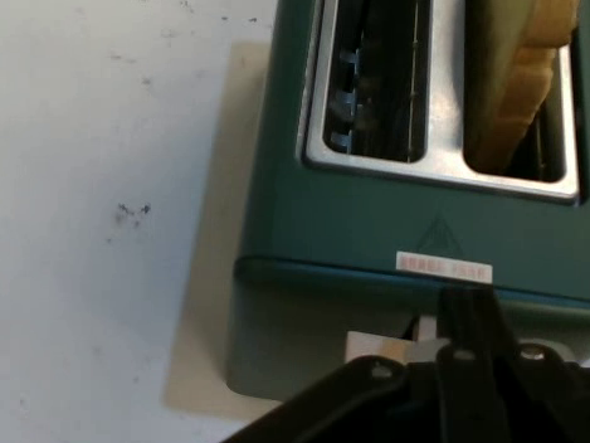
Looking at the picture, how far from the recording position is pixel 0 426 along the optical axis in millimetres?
361

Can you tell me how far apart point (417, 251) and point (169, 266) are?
0.197 meters

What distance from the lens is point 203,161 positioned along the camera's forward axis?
0.429 m

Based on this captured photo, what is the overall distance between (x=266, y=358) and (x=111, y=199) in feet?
0.519

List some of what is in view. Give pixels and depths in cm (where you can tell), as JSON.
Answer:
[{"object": "pale lever", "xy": [379, 345]}, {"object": "bread slice", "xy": [532, 10], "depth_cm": 23.3}]

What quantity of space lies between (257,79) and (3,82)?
0.471 feet

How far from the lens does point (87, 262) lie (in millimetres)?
399

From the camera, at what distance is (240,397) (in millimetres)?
373

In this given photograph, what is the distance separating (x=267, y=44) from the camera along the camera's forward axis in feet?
1.534

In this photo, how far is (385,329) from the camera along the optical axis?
0.251 meters

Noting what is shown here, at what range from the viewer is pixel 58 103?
1.440 feet

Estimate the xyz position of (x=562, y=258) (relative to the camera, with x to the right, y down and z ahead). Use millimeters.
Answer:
(84, 12, 237)

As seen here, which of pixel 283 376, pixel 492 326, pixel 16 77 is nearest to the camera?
pixel 492 326

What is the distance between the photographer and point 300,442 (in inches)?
4.61

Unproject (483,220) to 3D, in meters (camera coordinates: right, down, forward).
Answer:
(0.060, 0.000, 0.240)

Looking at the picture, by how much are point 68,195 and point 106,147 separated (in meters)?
0.035

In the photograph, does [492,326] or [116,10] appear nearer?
[492,326]
